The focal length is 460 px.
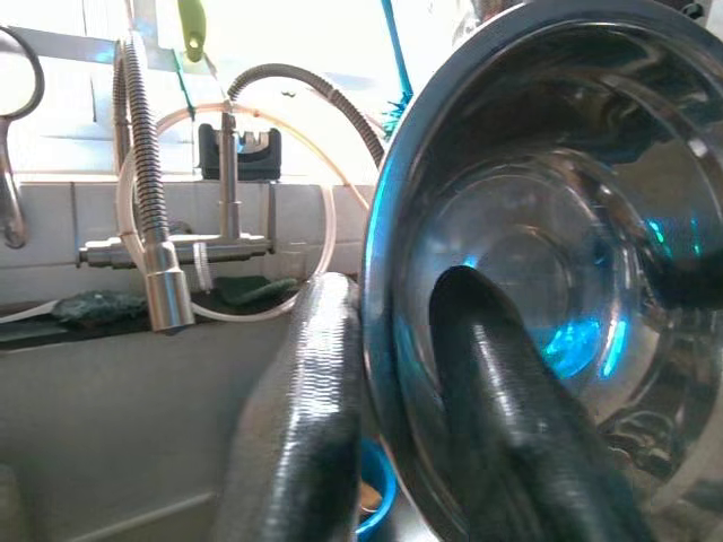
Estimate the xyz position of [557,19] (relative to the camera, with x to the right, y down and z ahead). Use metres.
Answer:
(0.042, -0.054, 0.097)

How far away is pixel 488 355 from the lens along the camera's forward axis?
69 mm

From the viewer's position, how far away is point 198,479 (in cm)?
48.7

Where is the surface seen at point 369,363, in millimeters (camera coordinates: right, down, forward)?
(1, 17, 80)

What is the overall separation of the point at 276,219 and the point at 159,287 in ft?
0.91

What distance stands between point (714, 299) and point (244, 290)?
1.344ft

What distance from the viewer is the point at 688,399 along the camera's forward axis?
14.4 centimetres

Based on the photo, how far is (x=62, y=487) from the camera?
0.42m

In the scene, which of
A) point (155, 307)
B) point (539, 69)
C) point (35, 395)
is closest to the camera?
point (539, 69)

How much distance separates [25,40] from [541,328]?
0.48 m

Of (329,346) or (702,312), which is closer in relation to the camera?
(329,346)

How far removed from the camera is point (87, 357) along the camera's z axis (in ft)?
1.33

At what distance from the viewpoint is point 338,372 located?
64 mm

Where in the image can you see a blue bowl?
(371, 488)

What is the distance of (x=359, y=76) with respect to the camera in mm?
605

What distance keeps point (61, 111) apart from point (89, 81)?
43mm

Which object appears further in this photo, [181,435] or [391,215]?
[181,435]

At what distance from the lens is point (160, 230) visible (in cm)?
26.1
